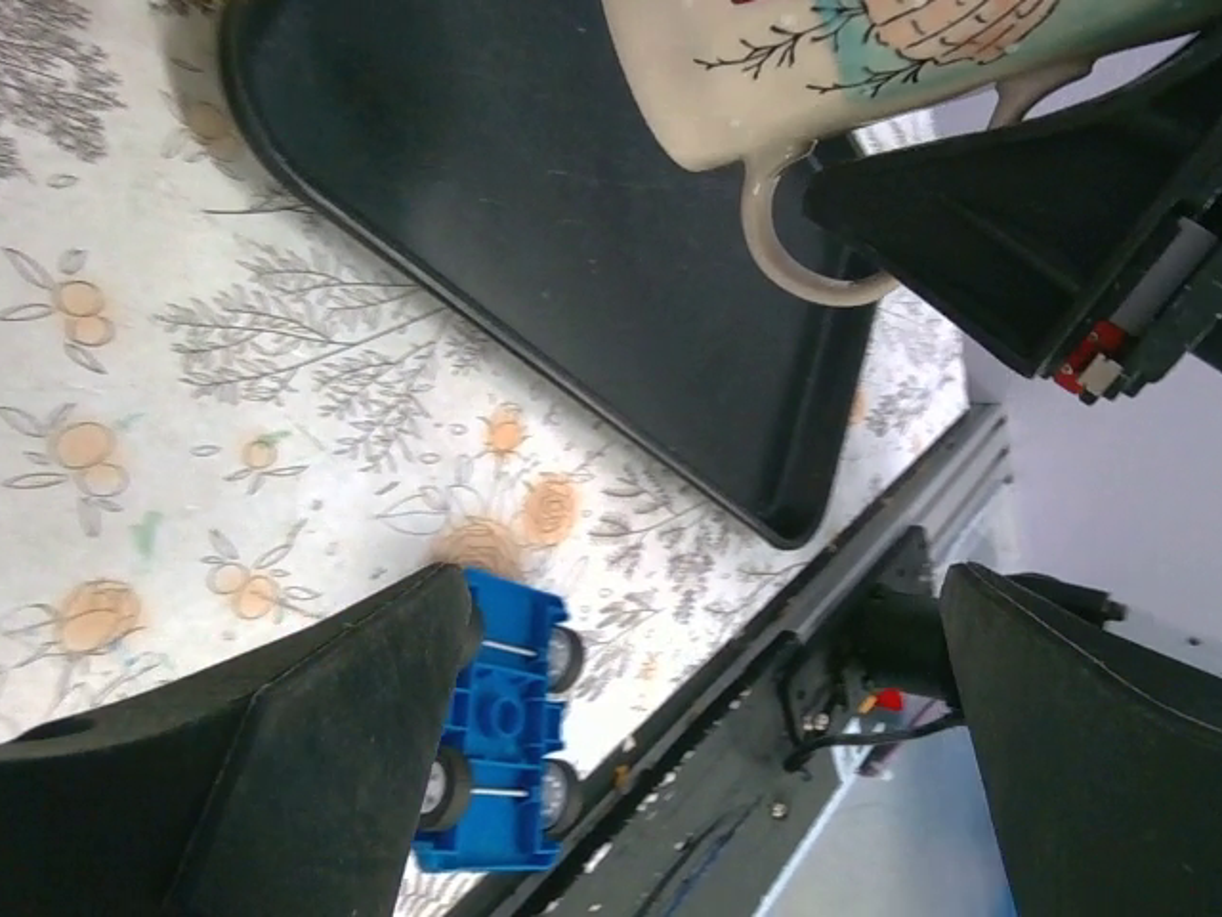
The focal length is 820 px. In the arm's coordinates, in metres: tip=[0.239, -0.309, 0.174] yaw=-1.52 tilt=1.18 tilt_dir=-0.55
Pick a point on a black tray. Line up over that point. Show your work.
Black tray: at (438, 113)
Spot straight below the gripper: (275, 527)
Error right in the picture ≈ 0.052 m
Error up in the picture ≈ 0.141 m
Picture right, in the arm's axes = (cos(yaw), sin(yaw)) = (cos(-1.52), sin(-1.52)) = (0.051, -0.999)
Picture up, in the arm's axes = (-sin(yaw), cos(yaw)) = (0.999, 0.051)
Move = error right * picture right + error up * picture up = 0.052 * (0.051, -0.999) + 0.141 * (0.999, 0.051) = (0.144, -0.045) m
Target = tip + move = (0.239, -0.309) + (0.144, -0.045) = (0.383, -0.354) m
Distance to move = sqrt(0.144^2 + (-0.045)^2) = 0.151 m
Already lined up (within 0.02 m)? 0.151 >= 0.02, so no
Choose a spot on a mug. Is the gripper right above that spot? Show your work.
Mug: at (758, 75)
Spot straight below the gripper: (275, 527)
Error right in the picture ≈ 0.044 m
Error up in the picture ≈ 0.112 m
Picture right, in the arm's axes = (cos(yaw), sin(yaw)) = (cos(-1.52), sin(-1.52)) = (0.051, -0.999)
Picture up, in the arm's axes = (-sin(yaw), cos(yaw)) = (0.999, 0.051)
Move = error right * picture right + error up * picture up = 0.044 * (0.051, -0.999) + 0.112 * (0.999, 0.051) = (0.114, -0.038) m
Target = tip + move = (0.239, -0.309) + (0.114, -0.038) = (0.353, -0.347) m
Distance to move = sqrt(0.114^2 + (-0.038)^2) = 0.120 m
Lined up (within 0.02 m)? 0.120 >= 0.02, so no
